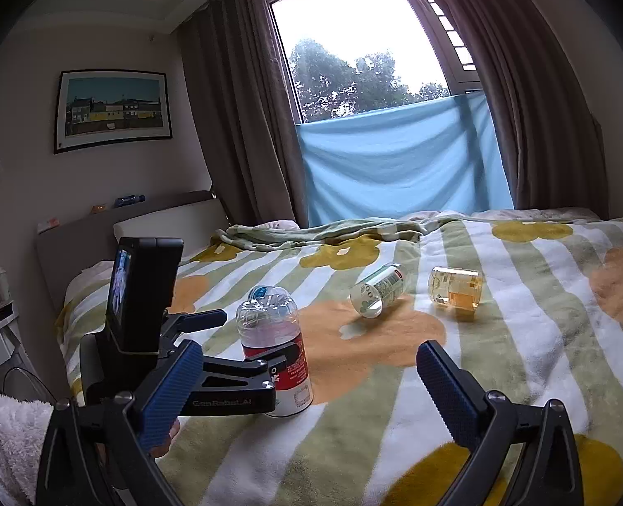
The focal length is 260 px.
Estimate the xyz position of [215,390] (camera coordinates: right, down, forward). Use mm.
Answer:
(-52, 74, 117)

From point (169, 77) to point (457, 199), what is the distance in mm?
1871

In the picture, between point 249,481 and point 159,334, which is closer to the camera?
point 159,334

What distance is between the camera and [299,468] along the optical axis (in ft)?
0.497

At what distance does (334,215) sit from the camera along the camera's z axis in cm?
138.0

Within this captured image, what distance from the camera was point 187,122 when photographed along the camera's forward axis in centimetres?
135.0

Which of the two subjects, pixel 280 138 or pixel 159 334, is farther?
pixel 280 138

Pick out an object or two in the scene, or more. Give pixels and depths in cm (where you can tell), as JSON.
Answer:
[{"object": "red label", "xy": [293, 376], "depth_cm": 22.5}, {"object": "fluffy white sleeve", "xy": [6, 443]}]

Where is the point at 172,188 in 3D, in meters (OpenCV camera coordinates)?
(-0.782, -0.379, 1.257)

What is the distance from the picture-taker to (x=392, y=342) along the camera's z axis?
303 mm

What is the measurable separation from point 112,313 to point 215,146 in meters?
1.462

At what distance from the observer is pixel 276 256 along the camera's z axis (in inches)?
34.38

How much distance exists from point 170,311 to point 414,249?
65.7cm

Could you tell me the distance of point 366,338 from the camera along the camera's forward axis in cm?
33.3

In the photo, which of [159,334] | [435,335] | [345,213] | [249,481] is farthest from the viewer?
[345,213]

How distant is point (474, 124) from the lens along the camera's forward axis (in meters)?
0.925

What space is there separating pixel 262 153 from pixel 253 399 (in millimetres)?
1234

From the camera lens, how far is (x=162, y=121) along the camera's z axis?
1188 mm
